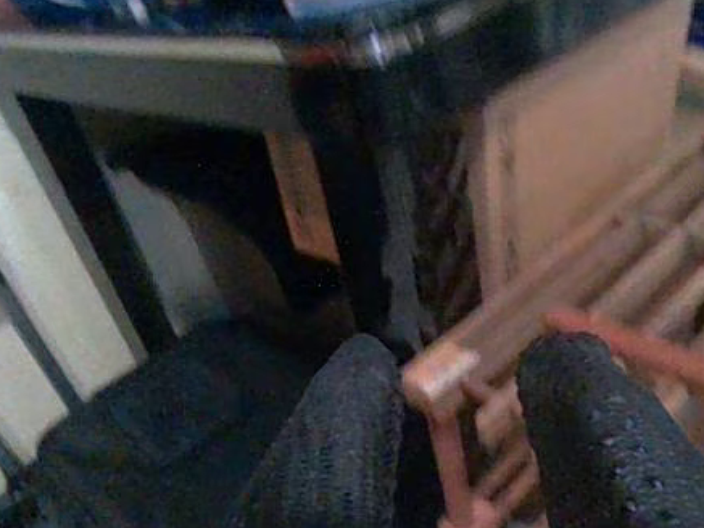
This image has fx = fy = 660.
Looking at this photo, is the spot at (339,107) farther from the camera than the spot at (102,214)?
no
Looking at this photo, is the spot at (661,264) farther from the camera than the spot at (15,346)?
no
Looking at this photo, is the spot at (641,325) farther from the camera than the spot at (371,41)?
yes
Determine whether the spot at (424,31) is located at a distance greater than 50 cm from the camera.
no
